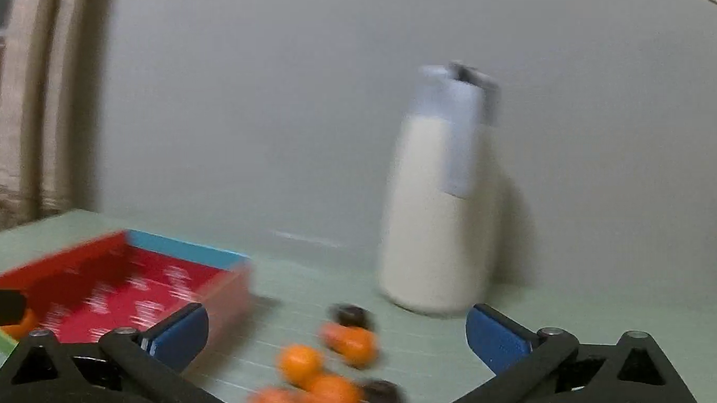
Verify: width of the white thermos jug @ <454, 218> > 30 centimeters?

nope

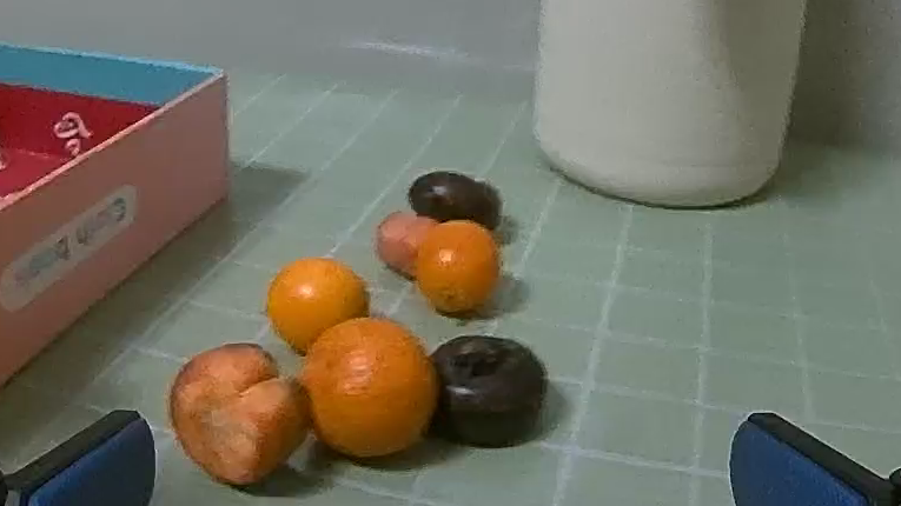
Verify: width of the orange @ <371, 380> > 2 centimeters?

yep

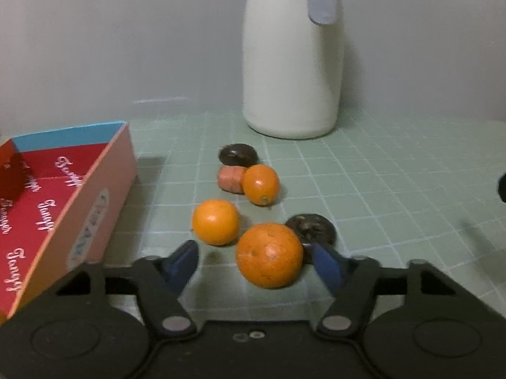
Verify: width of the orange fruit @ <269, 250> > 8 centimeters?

nope

